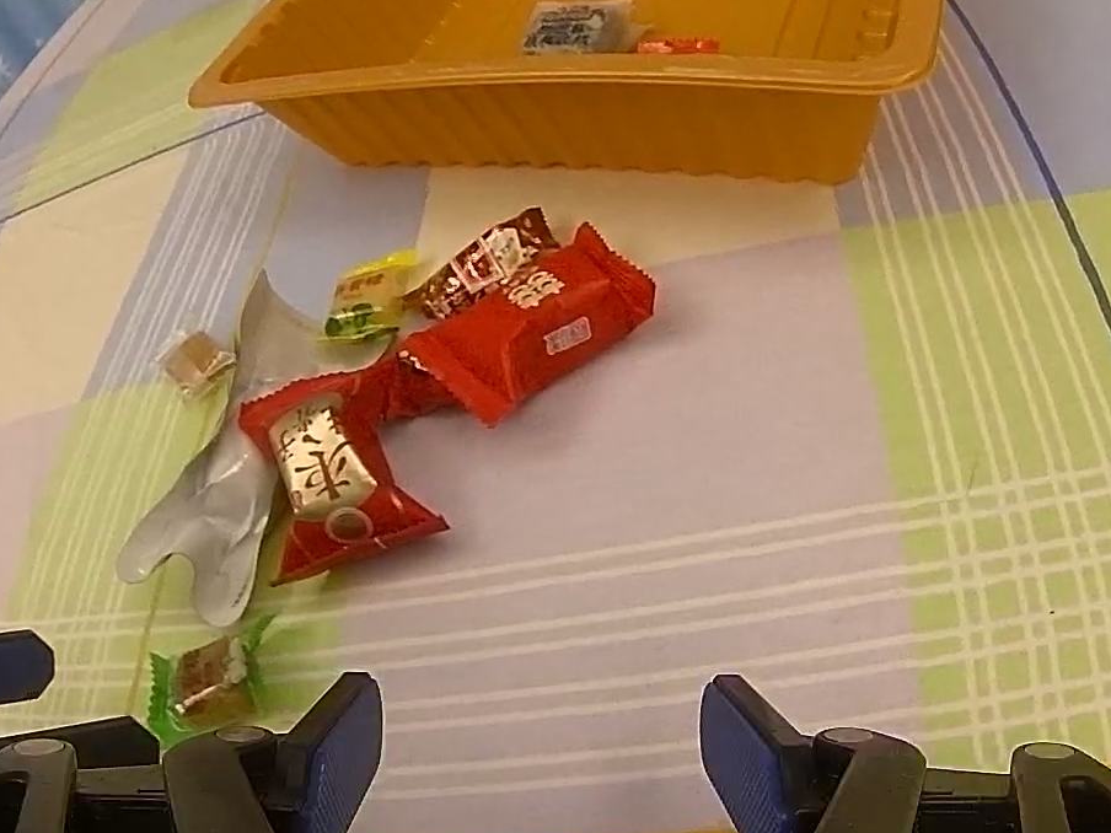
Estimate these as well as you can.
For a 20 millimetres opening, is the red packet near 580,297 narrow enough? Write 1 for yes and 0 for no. 0
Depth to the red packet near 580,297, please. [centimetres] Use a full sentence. The range from the camera to the red packet near 580,297 is 24.8 centimetres.
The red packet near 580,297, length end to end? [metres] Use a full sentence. Based on the photo, the length of the red packet near 580,297 is estimated at 0.064 metres.
